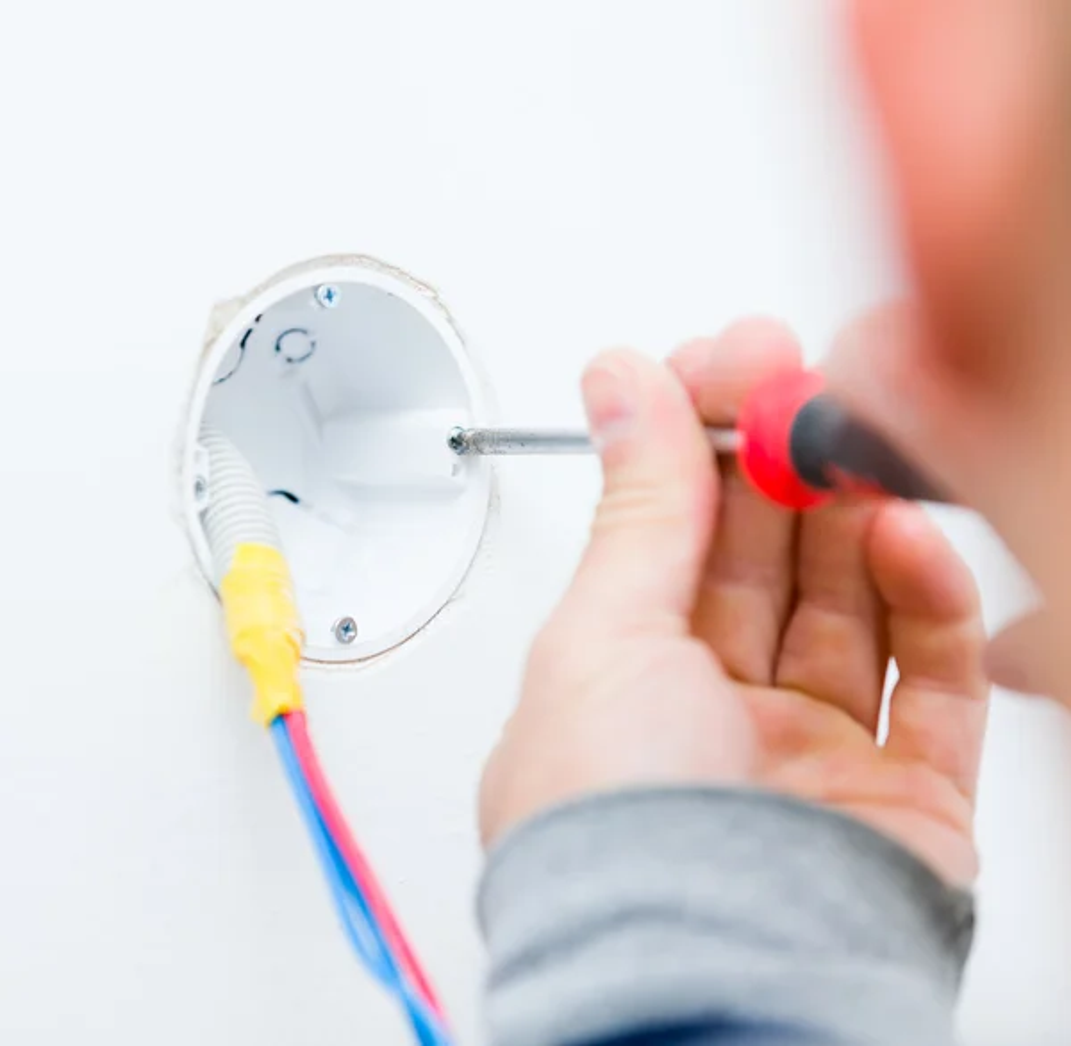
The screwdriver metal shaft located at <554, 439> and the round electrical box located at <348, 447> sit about 6 cm from each other.
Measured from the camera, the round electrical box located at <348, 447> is 34 cm away.
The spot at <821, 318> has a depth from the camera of 36 cm.
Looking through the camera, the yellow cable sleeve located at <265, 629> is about 29 cm away.
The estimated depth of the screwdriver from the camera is 25 cm.
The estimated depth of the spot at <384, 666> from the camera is 32 cm.
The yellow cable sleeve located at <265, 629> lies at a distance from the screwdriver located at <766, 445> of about 9 cm.
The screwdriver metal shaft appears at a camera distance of 30 cm.
